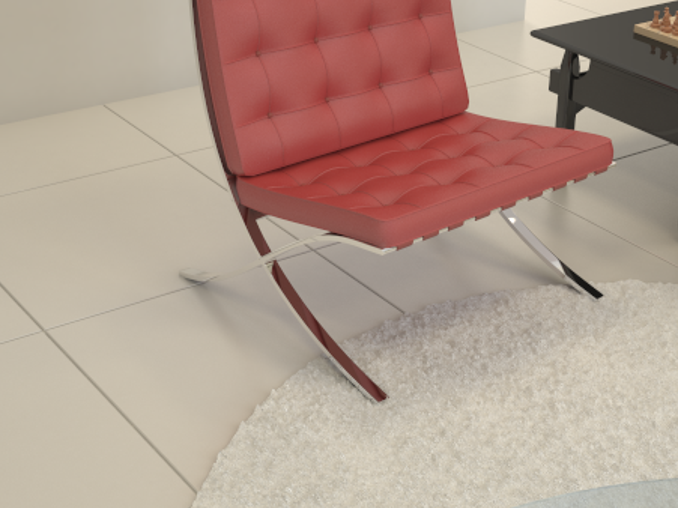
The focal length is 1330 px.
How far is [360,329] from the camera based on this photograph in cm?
297

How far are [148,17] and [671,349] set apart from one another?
2019mm

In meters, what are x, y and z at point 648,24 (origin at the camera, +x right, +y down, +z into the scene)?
(0.85, -0.62, 3.58)

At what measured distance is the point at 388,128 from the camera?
309 centimetres

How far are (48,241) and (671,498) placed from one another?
6.34 ft

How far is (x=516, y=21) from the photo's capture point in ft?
16.6

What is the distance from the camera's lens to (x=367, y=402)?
269 cm

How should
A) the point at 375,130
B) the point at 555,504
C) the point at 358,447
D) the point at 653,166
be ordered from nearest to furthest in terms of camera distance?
the point at 555,504
the point at 358,447
the point at 375,130
the point at 653,166

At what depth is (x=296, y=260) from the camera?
3.25 m

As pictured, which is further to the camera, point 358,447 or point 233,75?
point 233,75

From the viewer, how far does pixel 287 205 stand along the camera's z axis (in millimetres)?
2758

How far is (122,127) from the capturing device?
3.99m

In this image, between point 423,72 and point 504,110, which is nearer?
point 423,72

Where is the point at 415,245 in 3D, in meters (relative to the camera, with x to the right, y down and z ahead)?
(0.19, -0.02, 3.34)

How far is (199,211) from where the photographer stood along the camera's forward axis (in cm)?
349

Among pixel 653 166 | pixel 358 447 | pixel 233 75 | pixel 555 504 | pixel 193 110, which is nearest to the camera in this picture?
pixel 555 504

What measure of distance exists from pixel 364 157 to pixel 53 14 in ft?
4.56

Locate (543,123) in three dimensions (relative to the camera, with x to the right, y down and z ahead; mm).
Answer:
(634, -400, 4100)

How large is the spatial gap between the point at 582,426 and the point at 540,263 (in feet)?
2.25

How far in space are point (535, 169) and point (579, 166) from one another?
14 cm

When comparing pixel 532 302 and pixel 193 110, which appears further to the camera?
pixel 193 110

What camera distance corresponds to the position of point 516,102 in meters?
4.26

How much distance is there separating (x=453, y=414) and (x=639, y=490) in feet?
2.86
